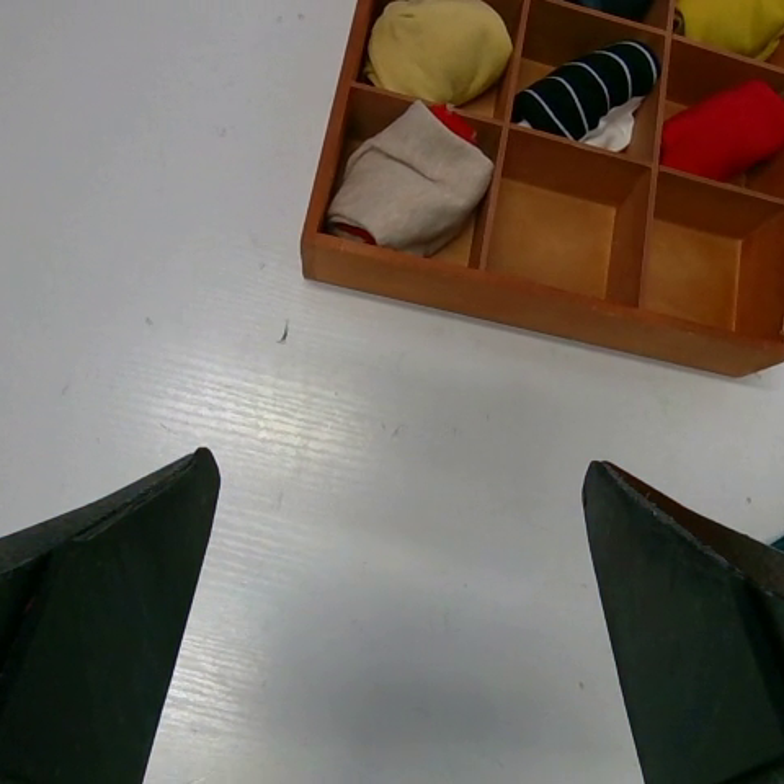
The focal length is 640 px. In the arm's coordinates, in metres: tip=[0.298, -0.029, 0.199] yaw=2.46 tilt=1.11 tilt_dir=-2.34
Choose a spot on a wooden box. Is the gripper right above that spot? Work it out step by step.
Wooden box: at (621, 252)
Going straight down, the gripper lands at: (349, 510)
Offset right in the picture ≈ 0.146 m
Offset up in the picture ≈ 0.145 m
Picture right, in the arm's axes = (cos(yaw), sin(yaw)) = (cos(2.46), sin(2.46)) = (-0.777, 0.630)
Picture up, in the arm's axes = (-sin(yaw), cos(yaw)) = (-0.630, -0.777)
Move = offset right × picture right + offset up × picture up = 0.146 × (-0.777, 0.630) + 0.145 × (-0.630, -0.777) = (-0.205, -0.021) m
New position = tip + move = (0.298, -0.029) + (-0.205, -0.021) = (0.093, -0.050) m
Length of the move = √((-0.205)² + (-0.021)²) = 0.206 m
Lined up (within 0.02 m)? 0.206 ≥ 0.02, so no
